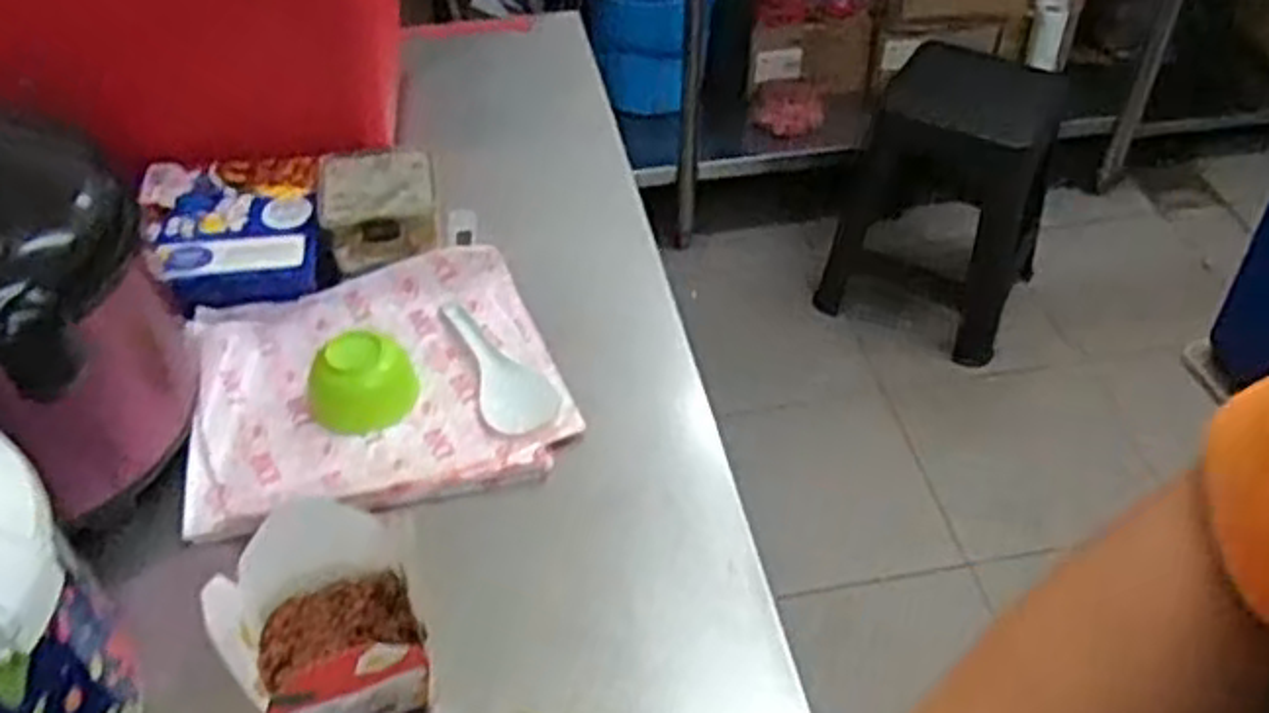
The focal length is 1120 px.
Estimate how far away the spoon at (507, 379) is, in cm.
93.8
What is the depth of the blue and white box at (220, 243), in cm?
102.5
